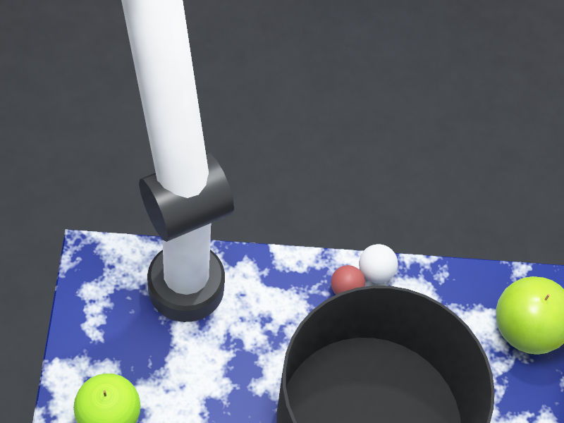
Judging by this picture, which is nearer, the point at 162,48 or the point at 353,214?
the point at 162,48

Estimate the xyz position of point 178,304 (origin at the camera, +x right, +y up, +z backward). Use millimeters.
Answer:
(-108, -97, -1084)

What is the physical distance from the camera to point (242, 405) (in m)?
1.07

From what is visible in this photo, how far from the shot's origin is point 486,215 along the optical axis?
6.778 ft

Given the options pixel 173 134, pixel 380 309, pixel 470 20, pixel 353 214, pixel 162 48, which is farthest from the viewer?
pixel 470 20

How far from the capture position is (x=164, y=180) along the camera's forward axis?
930 mm

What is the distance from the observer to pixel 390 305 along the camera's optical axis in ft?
3.45

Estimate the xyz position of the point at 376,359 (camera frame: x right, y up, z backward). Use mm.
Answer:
(101, -157, -1103)

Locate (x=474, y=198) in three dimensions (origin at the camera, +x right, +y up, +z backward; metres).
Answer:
(0.386, 0.026, -2.085)

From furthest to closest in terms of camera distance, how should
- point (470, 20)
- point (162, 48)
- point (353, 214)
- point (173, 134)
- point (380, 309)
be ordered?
1. point (470, 20)
2. point (353, 214)
3. point (380, 309)
4. point (173, 134)
5. point (162, 48)

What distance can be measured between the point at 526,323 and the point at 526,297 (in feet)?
0.09

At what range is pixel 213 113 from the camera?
7.031ft

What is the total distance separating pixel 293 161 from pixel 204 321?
1.01 meters

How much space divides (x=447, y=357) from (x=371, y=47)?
130.2cm

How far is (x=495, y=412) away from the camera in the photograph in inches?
42.81

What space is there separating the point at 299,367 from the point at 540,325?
253 millimetres

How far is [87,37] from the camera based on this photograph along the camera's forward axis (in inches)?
87.38

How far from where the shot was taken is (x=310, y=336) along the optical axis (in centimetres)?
105.1

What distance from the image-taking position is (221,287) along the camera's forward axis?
1.10 metres

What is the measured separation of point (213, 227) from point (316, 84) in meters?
0.41

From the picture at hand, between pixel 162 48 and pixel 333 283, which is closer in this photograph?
pixel 162 48

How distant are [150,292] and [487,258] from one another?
1.06 metres

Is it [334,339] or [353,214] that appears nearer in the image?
[334,339]
